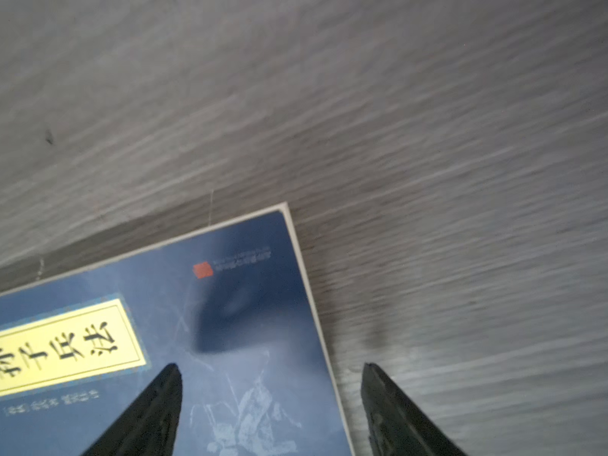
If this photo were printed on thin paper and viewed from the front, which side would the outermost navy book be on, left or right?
Left
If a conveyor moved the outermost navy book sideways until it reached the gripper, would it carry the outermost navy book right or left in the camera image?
Right
